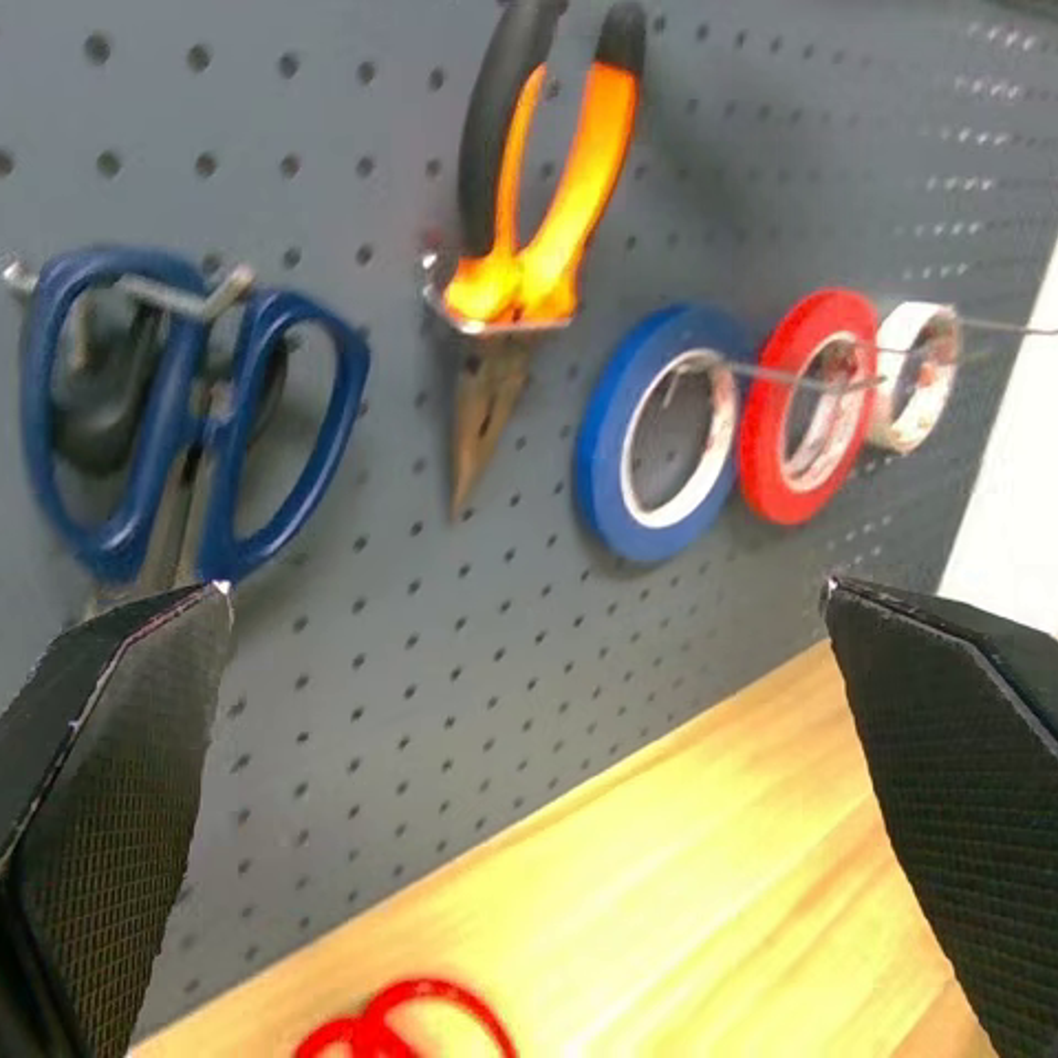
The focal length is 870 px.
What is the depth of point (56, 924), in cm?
6.2
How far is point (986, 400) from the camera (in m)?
0.607
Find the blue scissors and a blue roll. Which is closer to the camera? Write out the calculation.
Blue scissors: pixel (113, 545), depth ≈ 20.2 cm
Blue roll: pixel (686, 336), depth ≈ 35.1 cm
Compare the depths: 20.2 < 35.1
Answer: blue scissors
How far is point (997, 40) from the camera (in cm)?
45.4
